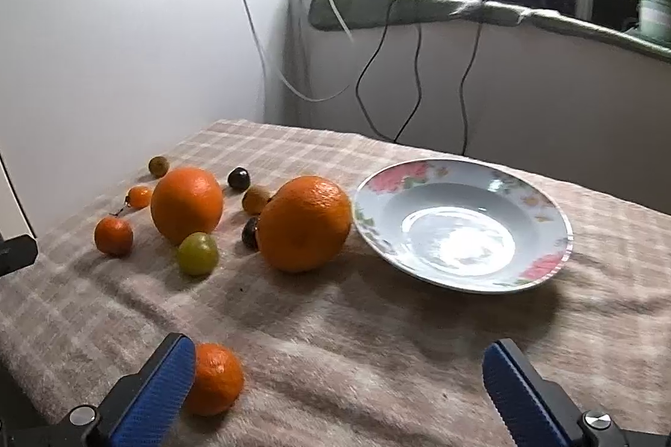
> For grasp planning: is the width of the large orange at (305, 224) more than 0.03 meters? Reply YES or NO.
YES
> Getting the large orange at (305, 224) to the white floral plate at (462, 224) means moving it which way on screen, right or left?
Right
